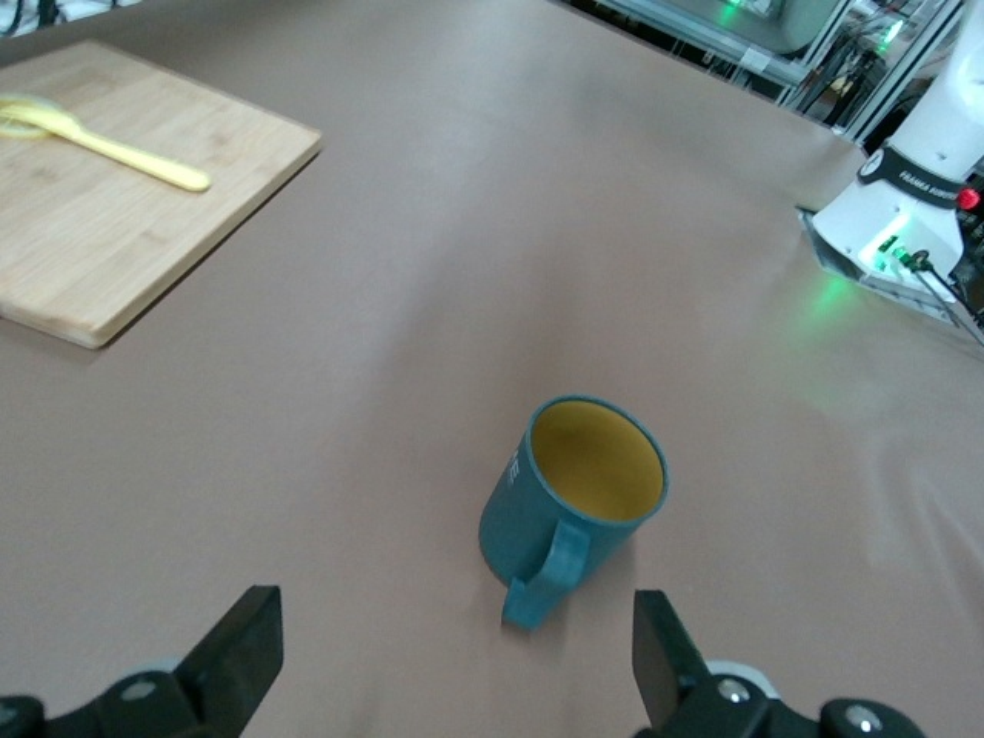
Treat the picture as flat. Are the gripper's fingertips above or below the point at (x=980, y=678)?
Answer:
above
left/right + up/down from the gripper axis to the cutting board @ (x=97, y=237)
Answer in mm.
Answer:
265 millimetres left and 136 millimetres up
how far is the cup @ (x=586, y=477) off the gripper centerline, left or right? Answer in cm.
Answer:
6.3 centimetres right
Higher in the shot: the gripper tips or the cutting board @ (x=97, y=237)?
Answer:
the cutting board @ (x=97, y=237)
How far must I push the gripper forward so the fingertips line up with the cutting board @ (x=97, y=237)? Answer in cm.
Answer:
approximately 25.5 centimetres
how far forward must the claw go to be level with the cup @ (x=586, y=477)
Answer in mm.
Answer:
approximately 187 millimetres
